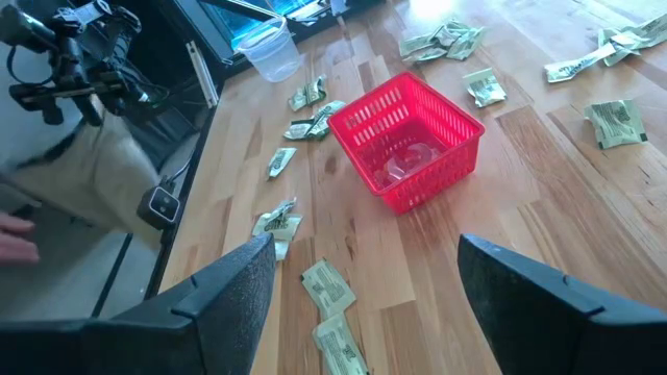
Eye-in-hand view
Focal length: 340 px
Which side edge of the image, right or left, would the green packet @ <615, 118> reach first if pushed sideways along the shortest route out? Right
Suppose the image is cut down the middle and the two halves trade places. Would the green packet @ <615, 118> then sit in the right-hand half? No
